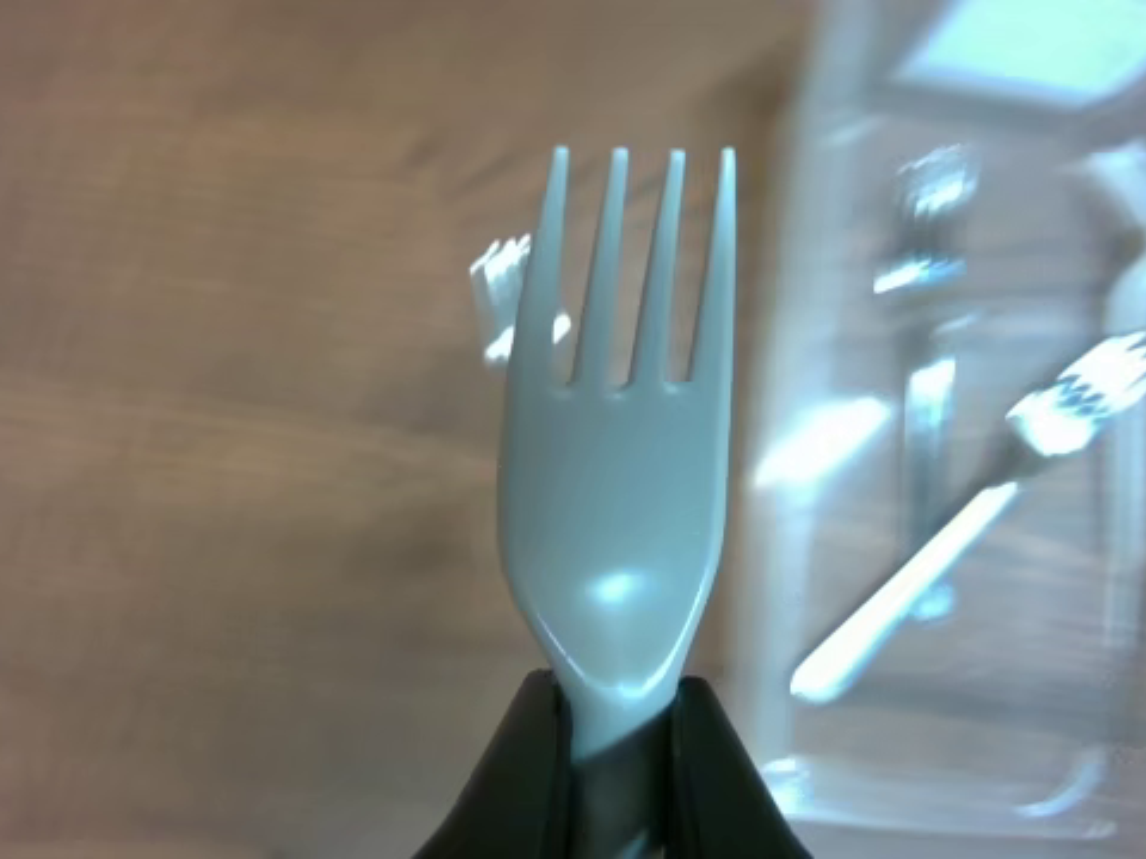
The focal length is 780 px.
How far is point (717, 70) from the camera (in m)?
0.318
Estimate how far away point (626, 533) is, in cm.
9.2
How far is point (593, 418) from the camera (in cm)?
9.7
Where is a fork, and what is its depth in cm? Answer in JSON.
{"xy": [614, 452], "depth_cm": 9.5}
